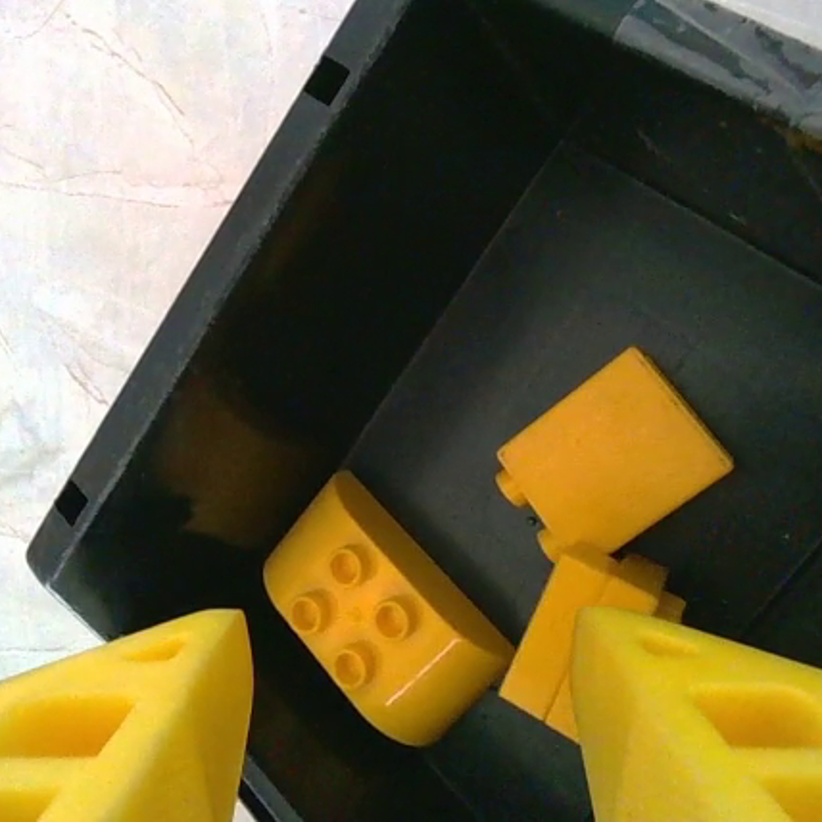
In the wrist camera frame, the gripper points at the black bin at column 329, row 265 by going up.
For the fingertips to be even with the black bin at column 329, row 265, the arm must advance 7 cm.
